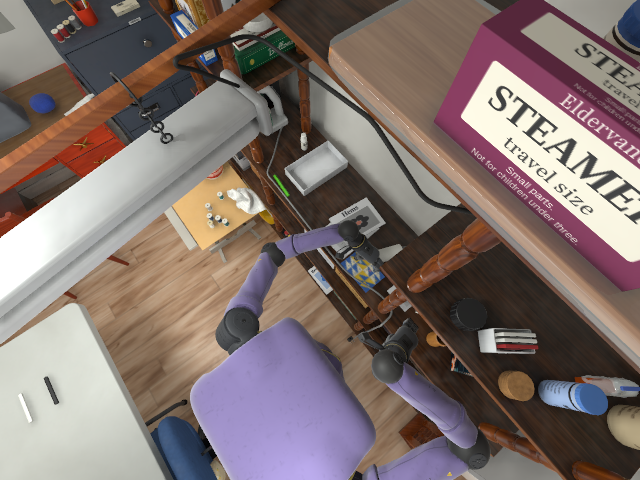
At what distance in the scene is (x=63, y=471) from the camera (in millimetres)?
1133

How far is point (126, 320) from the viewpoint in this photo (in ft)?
6.722

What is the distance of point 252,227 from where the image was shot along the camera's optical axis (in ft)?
7.502

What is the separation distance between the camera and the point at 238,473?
706mm

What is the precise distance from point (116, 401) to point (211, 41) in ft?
4.427

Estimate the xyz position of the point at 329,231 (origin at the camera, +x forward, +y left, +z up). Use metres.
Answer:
(1.032, -0.032, 0.028)

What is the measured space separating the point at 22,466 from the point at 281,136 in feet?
5.327

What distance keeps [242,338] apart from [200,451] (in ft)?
2.524

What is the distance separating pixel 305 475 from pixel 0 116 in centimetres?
211.5

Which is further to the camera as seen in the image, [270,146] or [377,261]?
[270,146]

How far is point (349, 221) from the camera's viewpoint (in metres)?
1.022

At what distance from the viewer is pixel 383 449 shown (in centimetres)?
180.3

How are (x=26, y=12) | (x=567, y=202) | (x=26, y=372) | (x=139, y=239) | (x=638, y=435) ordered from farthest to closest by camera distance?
(x=139, y=239)
(x=26, y=12)
(x=26, y=372)
(x=638, y=435)
(x=567, y=202)

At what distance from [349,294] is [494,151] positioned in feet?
4.288

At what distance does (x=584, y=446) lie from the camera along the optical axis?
0.667 metres

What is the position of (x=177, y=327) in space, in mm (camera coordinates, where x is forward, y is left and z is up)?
(2035, 933, -573)

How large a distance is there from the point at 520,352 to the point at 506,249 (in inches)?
10.80

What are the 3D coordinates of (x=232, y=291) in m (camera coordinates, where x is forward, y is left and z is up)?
(2.120, 0.597, -0.351)

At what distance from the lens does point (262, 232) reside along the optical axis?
2273 mm

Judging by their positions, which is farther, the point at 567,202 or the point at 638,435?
the point at 638,435

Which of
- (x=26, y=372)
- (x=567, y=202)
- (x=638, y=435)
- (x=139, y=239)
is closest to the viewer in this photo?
(x=567, y=202)

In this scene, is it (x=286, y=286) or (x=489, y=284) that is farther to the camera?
(x=286, y=286)

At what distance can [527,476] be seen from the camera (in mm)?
1080
